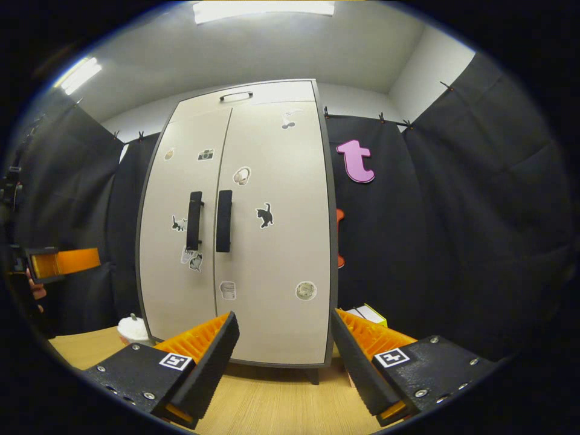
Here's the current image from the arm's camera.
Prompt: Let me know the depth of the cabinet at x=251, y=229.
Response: 15.3 inches.

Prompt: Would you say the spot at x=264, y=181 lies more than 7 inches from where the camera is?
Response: Yes.

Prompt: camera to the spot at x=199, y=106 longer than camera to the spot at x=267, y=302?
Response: Yes.

